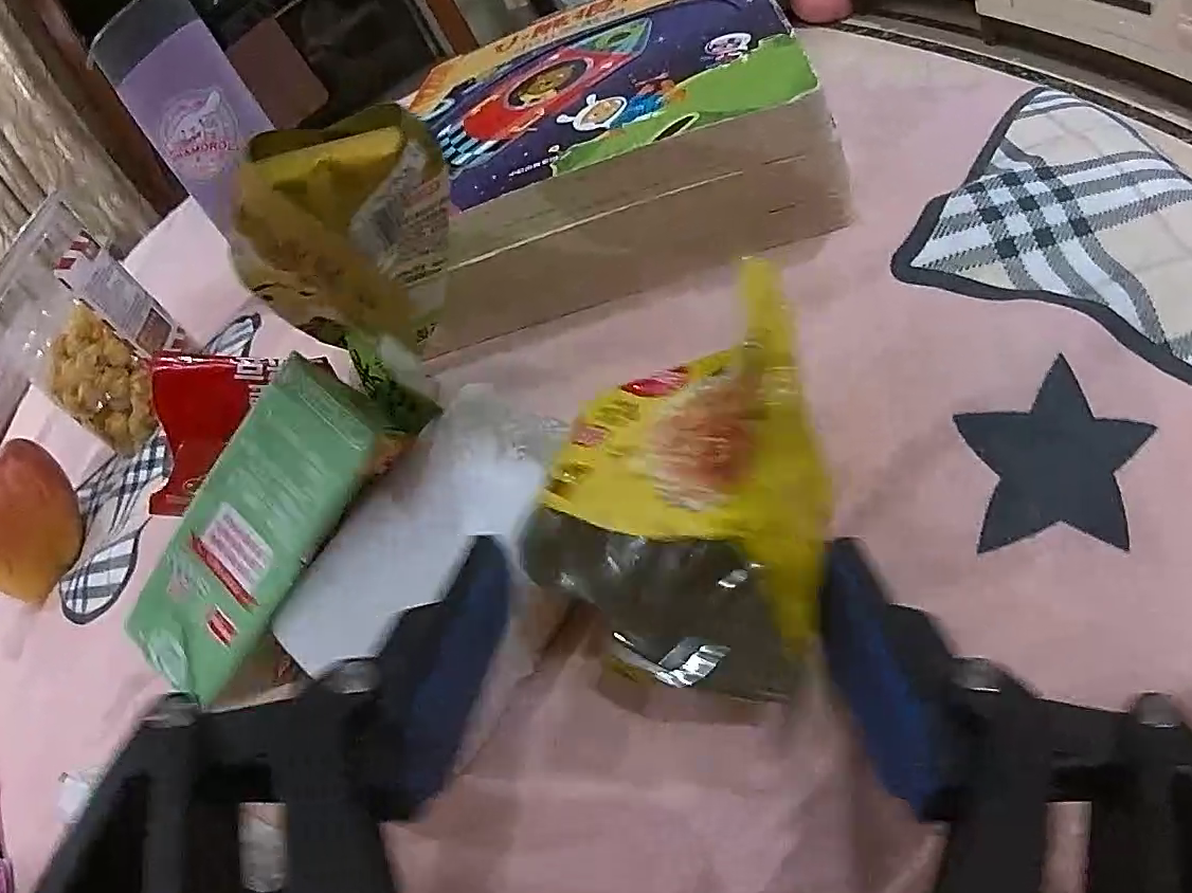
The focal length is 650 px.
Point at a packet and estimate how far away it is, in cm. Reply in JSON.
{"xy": [684, 507], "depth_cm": 9.5}
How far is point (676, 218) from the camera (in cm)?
18.4
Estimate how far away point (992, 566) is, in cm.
10.7
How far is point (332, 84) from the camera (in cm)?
295.4
